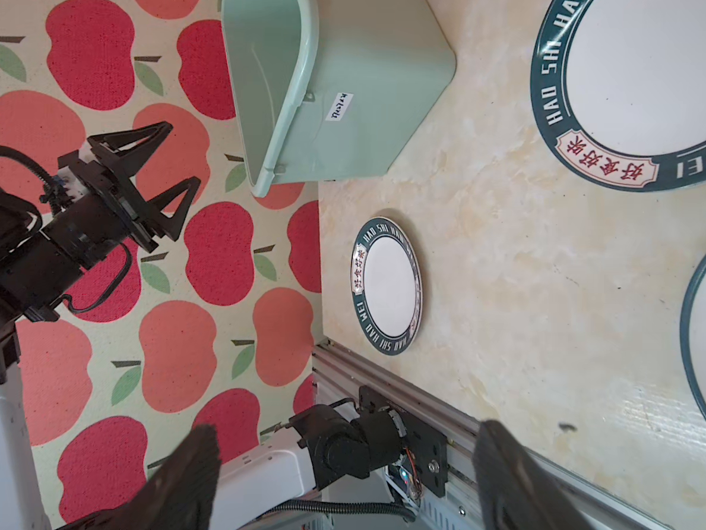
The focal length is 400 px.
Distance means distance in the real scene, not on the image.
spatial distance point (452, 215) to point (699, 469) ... 27 cm
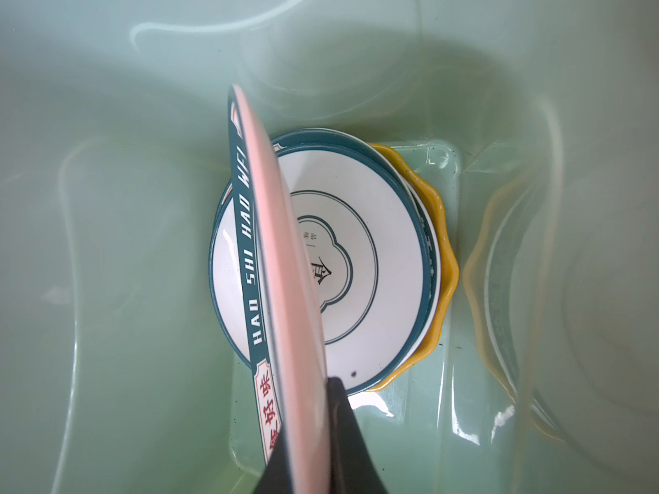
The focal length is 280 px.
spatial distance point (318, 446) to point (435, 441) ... 21 cm
